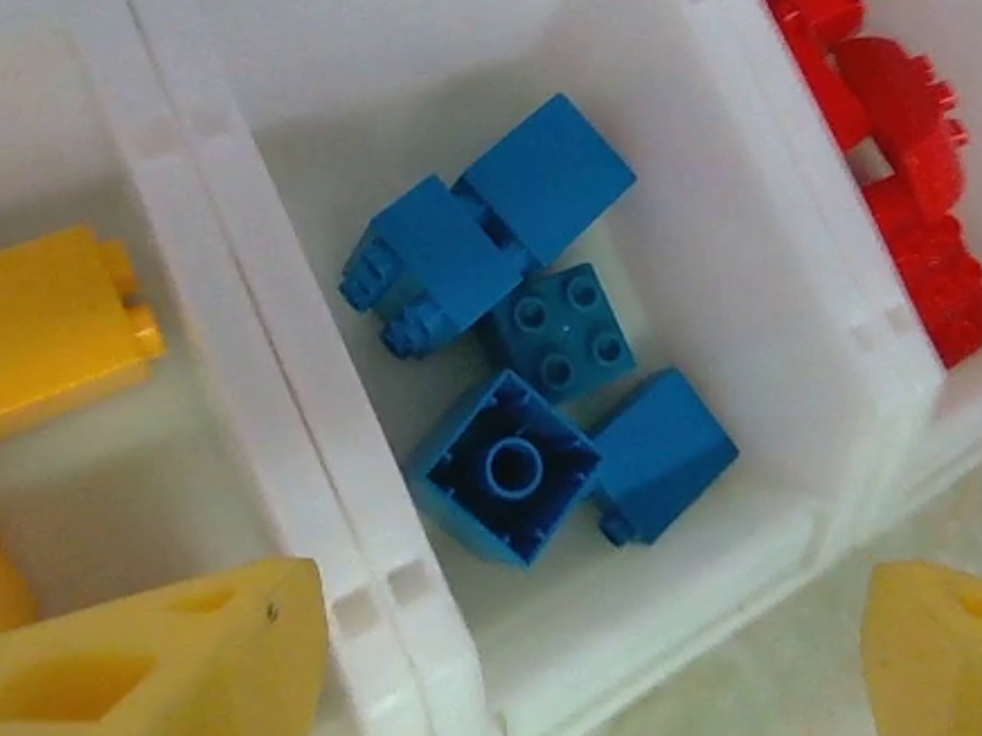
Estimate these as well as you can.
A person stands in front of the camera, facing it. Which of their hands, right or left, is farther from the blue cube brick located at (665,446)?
Right.
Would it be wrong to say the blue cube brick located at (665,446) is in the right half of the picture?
No.
